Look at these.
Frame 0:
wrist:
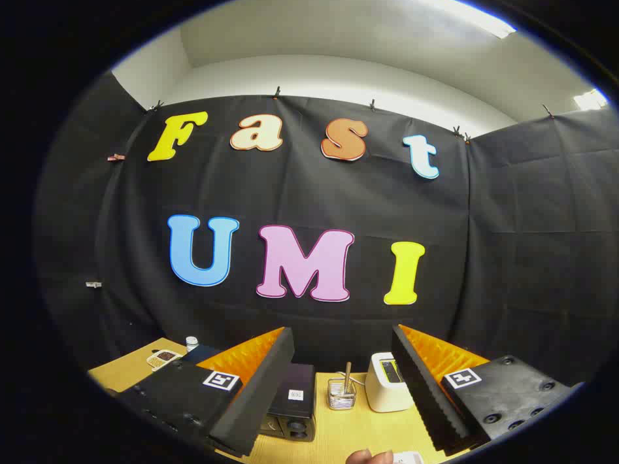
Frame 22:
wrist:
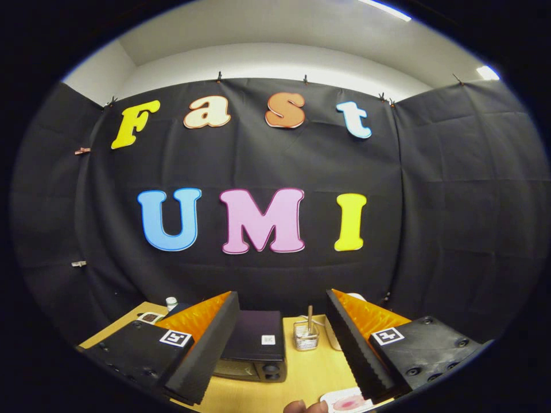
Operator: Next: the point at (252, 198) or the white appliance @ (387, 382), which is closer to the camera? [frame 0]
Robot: The white appliance @ (387, 382) is closer.
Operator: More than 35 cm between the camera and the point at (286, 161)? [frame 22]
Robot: yes
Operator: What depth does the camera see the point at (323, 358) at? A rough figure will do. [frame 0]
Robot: 76 cm.
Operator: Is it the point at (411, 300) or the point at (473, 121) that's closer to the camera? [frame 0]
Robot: Pretty sure it's the point at (411, 300).
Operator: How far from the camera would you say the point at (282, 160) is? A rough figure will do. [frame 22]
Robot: I'd say 85 cm.
